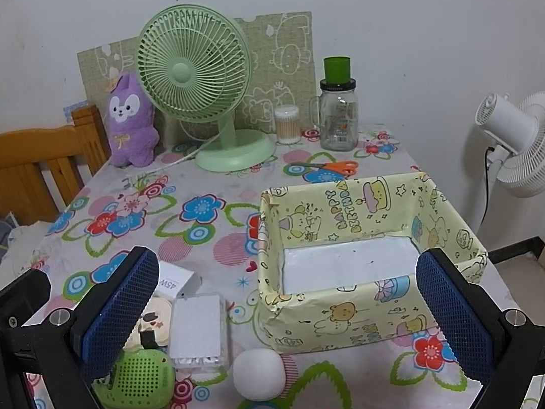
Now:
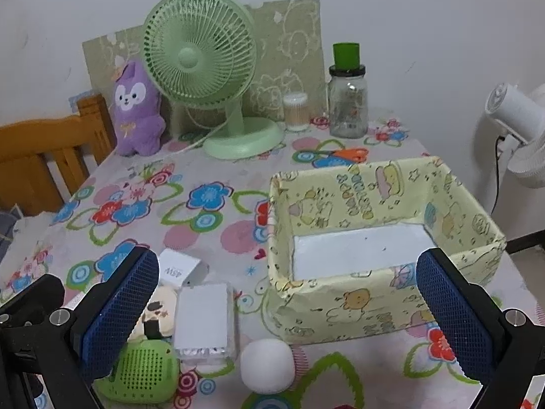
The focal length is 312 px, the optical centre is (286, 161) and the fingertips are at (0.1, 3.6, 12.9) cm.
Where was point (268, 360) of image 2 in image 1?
[259, 369]
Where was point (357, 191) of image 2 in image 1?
[345, 206]
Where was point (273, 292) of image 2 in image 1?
[263, 305]
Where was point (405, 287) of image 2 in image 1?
[389, 300]
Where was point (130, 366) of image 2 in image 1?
[127, 375]
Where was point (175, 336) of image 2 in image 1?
[171, 346]
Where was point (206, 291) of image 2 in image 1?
[199, 302]
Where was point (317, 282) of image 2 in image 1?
[304, 296]
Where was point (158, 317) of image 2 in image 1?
[153, 328]
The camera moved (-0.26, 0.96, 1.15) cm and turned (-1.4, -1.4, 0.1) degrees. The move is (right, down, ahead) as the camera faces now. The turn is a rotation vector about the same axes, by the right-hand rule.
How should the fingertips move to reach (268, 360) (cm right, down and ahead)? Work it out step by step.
Same point in image 1: (259, 369)
Lens distortion: too large to triangulate
Depth by eye ≈ 22.4 cm
Right of the camera ≈ -1.6 cm
Down from the camera ≈ 16.8 cm
From the fingertips = (right, down, depth) − fingertips = (-1.6, 16.8, 22.4) − (0.1, 3.6, 12.9) = (-1.7, 13.2, 9.5) cm
Between the fingers? no
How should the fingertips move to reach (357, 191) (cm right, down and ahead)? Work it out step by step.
Same point in image 1: (345, 206)
Lens distortion: small
With the camera's turn undone = (345, 206) rotated by (1.4, 1.4, -0.1) degrees = (353, 198)
Shift in y = 198 − 191 = 7 px, too small to triangulate
Depth by eye ≈ 33.9 cm
Right of the camera = (x − centre x) × depth ÷ focal length = (357 − 286) × 33.9 ÷ 312 = 7.7 cm
Down from the camera = (y − centre y) × depth ÷ focal length = (191 − 161) × 33.9 ÷ 312 = 3.3 cm
From the fingertips = (right, down, depth) − fingertips = (7.7, 3.3, 33.9) − (0.1, 3.6, 12.9) = (7.6, -0.3, 21.0) cm
Between the fingers? no
